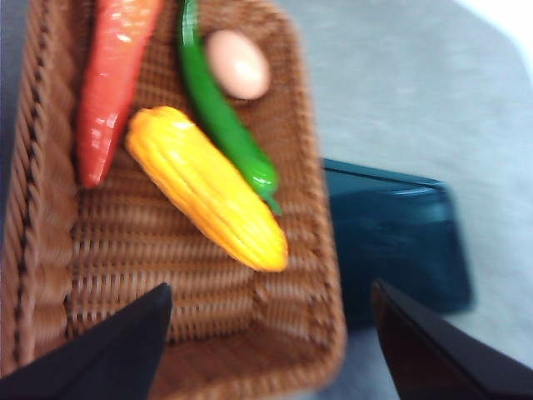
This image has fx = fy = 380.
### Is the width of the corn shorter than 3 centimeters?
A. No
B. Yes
A

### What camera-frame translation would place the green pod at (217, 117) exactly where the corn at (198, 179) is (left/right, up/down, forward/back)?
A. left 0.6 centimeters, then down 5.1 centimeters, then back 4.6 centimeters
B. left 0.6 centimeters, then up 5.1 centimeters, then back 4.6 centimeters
A

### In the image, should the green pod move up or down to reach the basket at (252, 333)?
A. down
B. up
A

